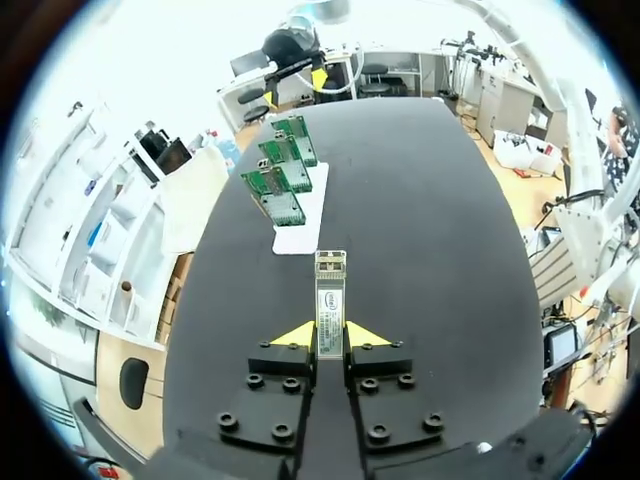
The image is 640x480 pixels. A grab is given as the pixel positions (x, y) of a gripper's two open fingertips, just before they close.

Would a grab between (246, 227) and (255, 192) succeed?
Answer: No

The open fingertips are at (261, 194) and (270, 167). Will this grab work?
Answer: Yes

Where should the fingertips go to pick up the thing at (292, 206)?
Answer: [[240, 184], [290, 174]]

